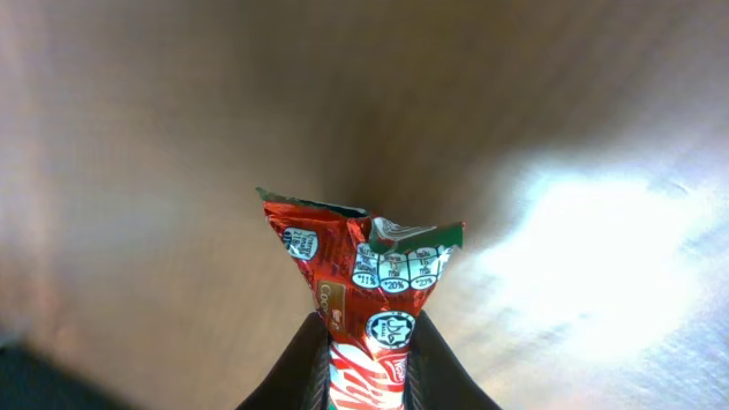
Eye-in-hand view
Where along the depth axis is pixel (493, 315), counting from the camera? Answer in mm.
~105mm
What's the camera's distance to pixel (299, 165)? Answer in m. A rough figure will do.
~0.10m
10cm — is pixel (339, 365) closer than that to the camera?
Yep
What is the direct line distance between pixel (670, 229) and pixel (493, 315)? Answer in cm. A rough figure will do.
~5cm
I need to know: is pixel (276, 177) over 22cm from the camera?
Nope
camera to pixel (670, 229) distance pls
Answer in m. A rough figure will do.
~0.08m
